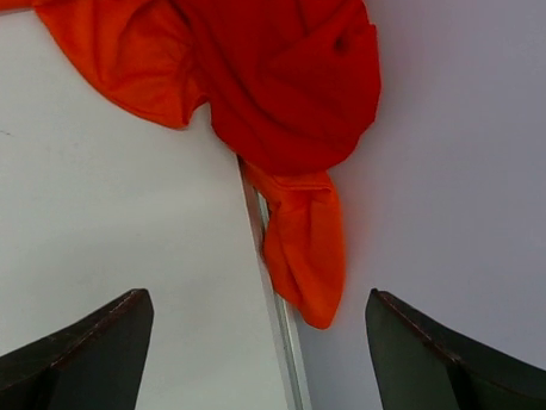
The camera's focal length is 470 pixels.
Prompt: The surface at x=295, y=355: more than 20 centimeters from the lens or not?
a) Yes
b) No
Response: a

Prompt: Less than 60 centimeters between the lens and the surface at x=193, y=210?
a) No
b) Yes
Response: b

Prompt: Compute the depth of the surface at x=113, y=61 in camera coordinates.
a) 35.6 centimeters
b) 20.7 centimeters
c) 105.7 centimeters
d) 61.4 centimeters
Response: a

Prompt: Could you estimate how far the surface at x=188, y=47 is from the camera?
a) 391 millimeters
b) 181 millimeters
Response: a

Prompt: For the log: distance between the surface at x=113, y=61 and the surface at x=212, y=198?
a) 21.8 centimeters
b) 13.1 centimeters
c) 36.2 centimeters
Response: b

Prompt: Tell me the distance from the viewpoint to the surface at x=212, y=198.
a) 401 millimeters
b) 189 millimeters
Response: a

